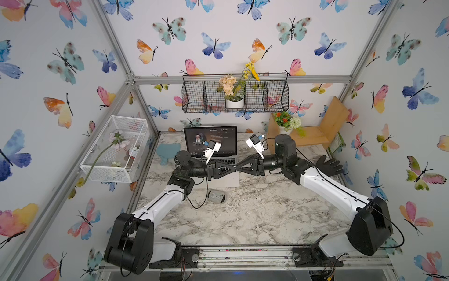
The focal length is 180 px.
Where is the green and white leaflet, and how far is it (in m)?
(337, 140), 1.120 m
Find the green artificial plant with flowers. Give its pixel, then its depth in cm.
(283, 119), 97.4 cm
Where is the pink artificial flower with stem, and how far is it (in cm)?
(117, 138), 73.4 cm
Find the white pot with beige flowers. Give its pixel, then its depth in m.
(234, 96), 0.910 m
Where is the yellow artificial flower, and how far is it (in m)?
(250, 66), 0.827 m
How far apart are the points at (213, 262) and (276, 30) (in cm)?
106.0
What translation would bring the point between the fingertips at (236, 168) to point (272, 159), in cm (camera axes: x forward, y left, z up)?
-2.8, -13.2, 3.5
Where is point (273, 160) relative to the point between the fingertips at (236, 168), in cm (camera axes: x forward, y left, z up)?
-2.9, -13.7, 3.3
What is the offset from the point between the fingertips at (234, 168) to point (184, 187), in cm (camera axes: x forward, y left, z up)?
-8.0, 17.3, -5.6
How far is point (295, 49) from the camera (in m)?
0.861
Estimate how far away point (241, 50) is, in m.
0.868
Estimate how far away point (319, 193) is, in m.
0.535
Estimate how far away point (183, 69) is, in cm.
94.0
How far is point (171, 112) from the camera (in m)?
1.147
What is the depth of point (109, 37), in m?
0.780
